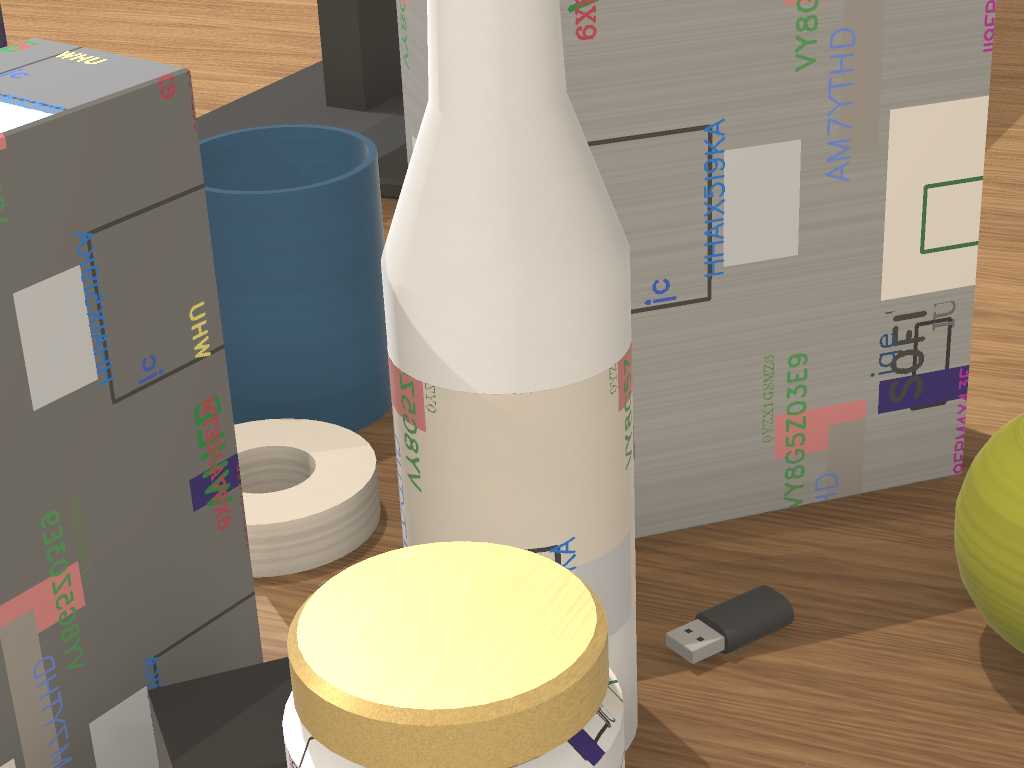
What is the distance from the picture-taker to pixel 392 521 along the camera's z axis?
0.61 meters

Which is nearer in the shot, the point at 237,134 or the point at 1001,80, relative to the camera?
the point at 237,134

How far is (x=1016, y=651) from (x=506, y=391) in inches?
7.45

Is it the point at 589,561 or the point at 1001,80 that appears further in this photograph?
the point at 1001,80

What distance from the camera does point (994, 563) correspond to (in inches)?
19.36

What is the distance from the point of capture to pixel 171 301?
1.497 ft

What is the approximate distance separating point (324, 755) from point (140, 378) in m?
0.15

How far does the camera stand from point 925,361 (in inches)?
23.40

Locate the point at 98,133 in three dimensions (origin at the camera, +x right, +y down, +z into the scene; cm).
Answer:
(-9.5, -5.7, 42.5)

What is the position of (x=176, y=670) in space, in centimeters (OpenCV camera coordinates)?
(-8.9, 7.6, 49.0)

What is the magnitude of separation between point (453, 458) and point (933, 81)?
0.21m

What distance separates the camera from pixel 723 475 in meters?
0.59

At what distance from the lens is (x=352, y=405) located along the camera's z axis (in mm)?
660

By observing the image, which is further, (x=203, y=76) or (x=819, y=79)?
(x=203, y=76)

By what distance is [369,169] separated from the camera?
638mm

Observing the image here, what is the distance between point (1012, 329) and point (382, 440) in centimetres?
25.1

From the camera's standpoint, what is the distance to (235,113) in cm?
97.4
